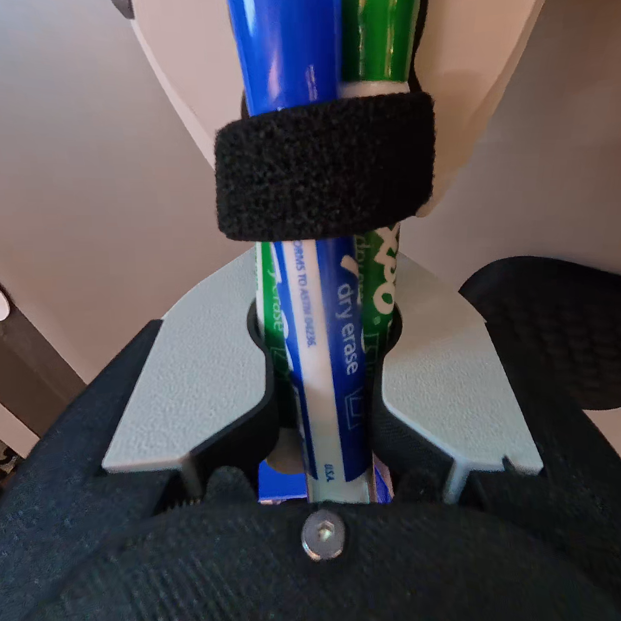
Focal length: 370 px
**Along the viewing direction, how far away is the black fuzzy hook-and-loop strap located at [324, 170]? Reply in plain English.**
The depth of the black fuzzy hook-and-loop strap located at [324, 170] is 58 mm.

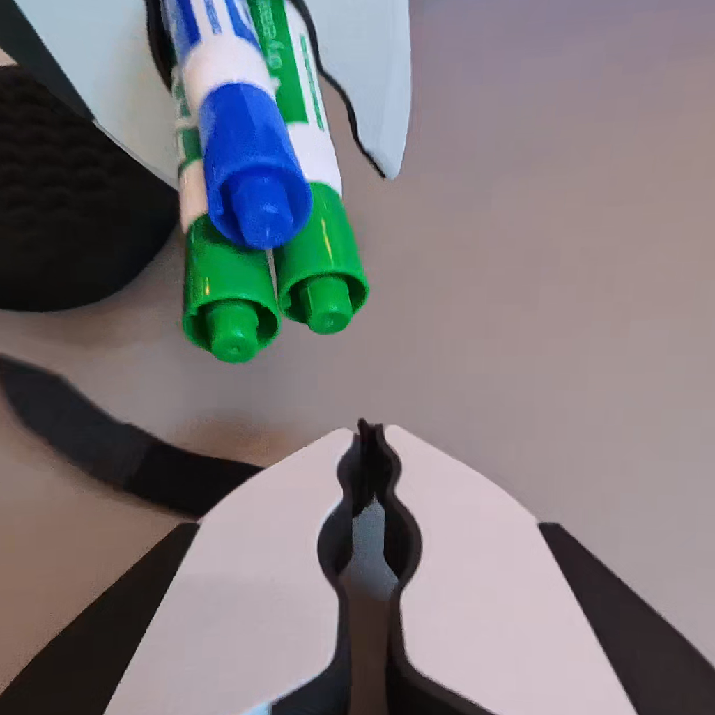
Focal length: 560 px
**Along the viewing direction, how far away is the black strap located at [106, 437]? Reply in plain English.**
The depth of the black strap located at [106, 437] is 200 mm.

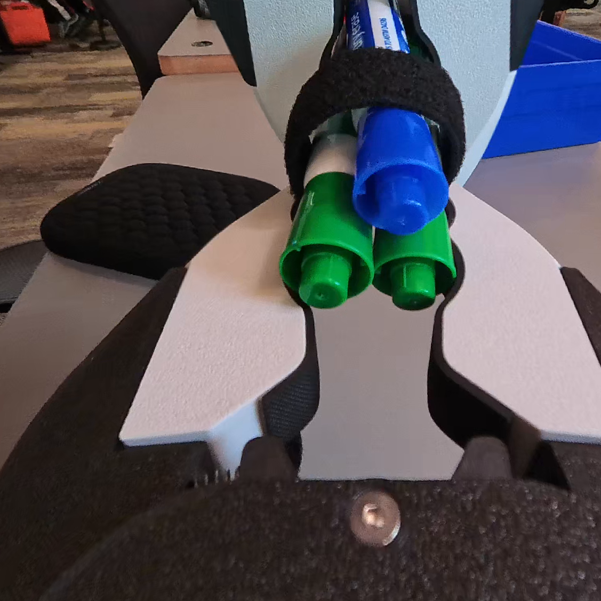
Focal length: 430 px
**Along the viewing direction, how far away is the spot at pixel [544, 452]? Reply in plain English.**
The depth of the spot at pixel [544, 452] is 62 mm.

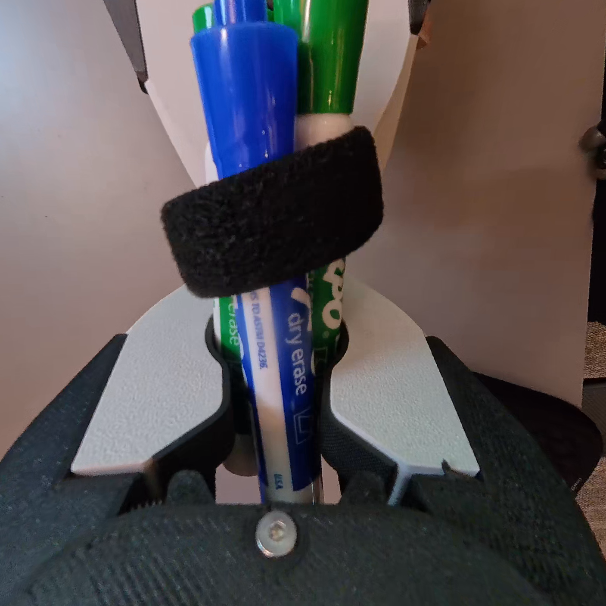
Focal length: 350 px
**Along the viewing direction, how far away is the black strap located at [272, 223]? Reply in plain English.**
The depth of the black strap located at [272, 223] is 60 mm.

